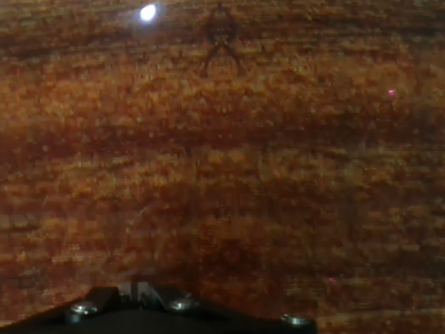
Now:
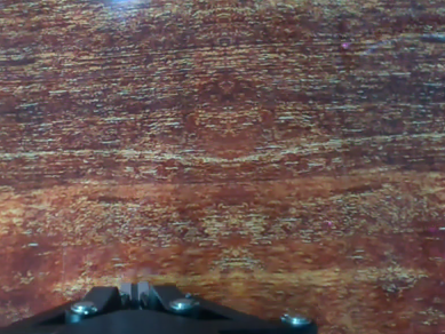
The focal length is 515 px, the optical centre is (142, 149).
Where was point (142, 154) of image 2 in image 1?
hidden
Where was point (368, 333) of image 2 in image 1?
out of view
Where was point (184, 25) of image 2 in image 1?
[189, 194]
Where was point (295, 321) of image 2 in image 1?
on the gripper
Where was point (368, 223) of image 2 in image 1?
out of view
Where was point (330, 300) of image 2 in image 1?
out of view
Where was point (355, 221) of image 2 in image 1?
out of view
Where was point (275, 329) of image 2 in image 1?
on the gripper
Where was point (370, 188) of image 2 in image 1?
out of view
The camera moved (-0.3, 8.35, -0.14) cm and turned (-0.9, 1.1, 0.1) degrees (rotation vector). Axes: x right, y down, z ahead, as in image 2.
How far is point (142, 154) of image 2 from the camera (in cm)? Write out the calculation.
In image 1: hidden, so can't triangulate
Estimated depth ≈ 26.6 cm
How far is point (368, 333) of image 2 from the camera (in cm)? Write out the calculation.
In image 1: out of view, so can't triangulate
Estimated depth ≈ 25.8 cm
